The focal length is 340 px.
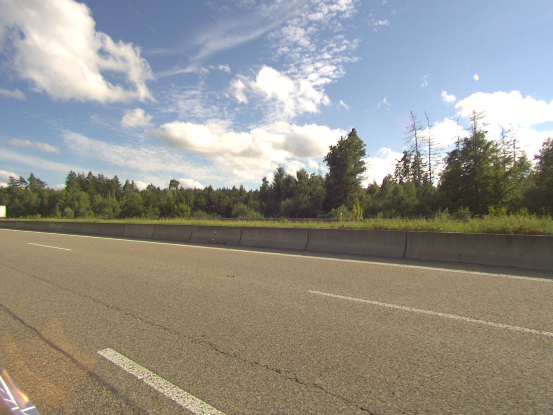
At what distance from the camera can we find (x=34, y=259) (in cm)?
1133

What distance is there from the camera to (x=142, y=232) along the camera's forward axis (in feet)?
65.5

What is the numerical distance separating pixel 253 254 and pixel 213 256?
4.39ft

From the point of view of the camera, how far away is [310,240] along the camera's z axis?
484 inches

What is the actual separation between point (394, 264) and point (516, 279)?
2.67 m

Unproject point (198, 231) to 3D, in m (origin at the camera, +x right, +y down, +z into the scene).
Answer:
(-3.75, 1.11, 16.53)

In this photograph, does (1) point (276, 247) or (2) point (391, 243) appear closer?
(2) point (391, 243)

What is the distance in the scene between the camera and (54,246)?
1629 cm

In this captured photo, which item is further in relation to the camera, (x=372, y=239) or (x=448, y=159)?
(x=448, y=159)

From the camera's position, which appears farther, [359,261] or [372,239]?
[372,239]

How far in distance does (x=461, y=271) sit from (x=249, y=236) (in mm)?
8358

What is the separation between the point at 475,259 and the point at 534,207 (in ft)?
185

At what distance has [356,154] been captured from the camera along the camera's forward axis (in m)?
78.7

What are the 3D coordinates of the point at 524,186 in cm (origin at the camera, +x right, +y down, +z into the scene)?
(4566, -380, 6390)

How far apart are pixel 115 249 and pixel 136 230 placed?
21.1 ft

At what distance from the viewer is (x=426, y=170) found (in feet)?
226

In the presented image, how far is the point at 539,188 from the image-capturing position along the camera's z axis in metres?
56.0

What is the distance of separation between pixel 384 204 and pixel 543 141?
25.4 metres

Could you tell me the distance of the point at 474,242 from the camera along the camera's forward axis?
8937mm

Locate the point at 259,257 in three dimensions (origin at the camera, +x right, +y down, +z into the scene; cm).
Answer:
(-53, 151, 1079)

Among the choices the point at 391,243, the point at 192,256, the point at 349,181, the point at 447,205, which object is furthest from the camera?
the point at 349,181

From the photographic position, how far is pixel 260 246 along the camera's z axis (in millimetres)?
13620

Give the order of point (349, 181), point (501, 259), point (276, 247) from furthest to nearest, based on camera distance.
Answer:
1. point (349, 181)
2. point (276, 247)
3. point (501, 259)
